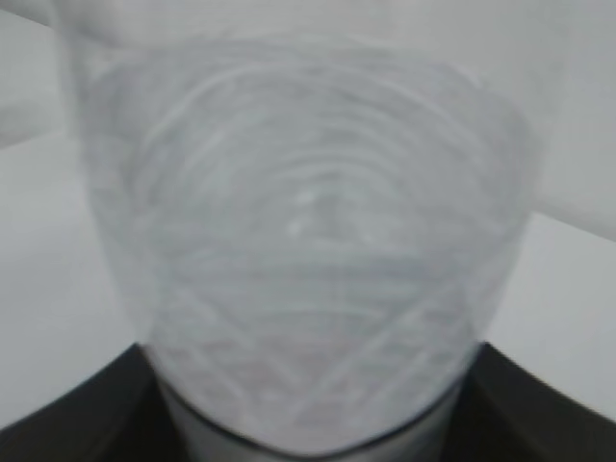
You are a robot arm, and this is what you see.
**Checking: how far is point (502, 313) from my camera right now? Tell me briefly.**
Point (502, 313) sits 32.6cm from the camera.

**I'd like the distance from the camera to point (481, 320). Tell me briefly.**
By my estimate, point (481, 320) is 31.5cm from the camera.

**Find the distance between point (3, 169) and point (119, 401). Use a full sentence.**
The direct distance between point (3, 169) and point (119, 401) works out to 41.1cm.

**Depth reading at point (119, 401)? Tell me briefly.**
The camera is separated from point (119, 401) by 7.5cm.

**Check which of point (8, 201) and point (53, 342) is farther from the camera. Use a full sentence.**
Checking point (8, 201) against point (53, 342), the farther from the camera turns out to be point (8, 201).

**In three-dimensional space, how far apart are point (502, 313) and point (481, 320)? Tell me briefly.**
The real-world distance between point (502, 313) and point (481, 320) is approximately 2.1cm.

